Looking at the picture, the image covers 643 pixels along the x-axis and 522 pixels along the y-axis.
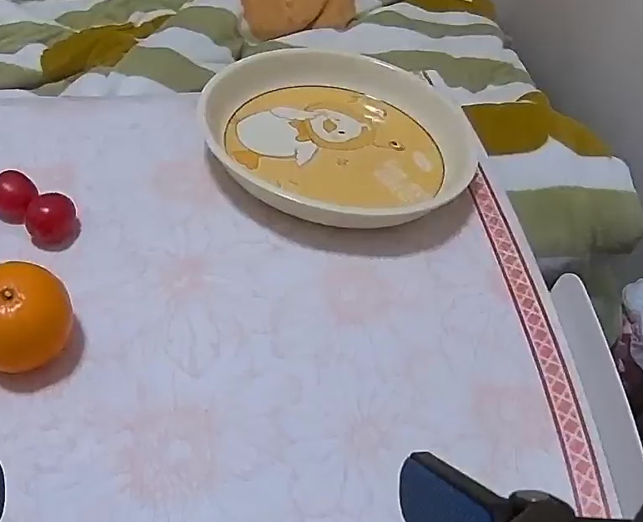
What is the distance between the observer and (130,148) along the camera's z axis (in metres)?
0.428

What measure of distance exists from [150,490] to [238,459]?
4.5 cm

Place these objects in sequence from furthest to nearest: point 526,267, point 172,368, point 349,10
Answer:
point 349,10
point 526,267
point 172,368

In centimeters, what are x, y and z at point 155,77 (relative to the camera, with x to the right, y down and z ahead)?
(-20.1, -23.4, 74.2)

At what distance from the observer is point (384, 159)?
1.489 feet

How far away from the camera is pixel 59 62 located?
2.625ft

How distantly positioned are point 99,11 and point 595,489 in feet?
3.179

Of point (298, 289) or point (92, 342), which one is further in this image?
point (298, 289)

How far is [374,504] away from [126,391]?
0.137m

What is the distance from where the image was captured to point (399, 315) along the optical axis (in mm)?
365

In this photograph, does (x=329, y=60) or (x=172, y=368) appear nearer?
(x=172, y=368)

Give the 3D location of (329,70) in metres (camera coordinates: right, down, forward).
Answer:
(0.010, -0.158, 0.503)

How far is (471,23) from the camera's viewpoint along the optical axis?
1.049m

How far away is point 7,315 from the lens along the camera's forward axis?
272 millimetres

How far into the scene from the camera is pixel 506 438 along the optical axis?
319 millimetres

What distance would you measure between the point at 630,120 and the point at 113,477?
3.191 ft

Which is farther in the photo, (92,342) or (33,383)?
(92,342)

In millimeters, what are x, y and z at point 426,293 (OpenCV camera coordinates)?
(65, 19, 379)

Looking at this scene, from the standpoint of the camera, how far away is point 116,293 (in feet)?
1.119

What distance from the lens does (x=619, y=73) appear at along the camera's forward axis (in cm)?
95.1

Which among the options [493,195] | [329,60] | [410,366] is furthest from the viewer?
[329,60]

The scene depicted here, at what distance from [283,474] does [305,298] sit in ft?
0.362

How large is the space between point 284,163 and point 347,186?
1.82 inches
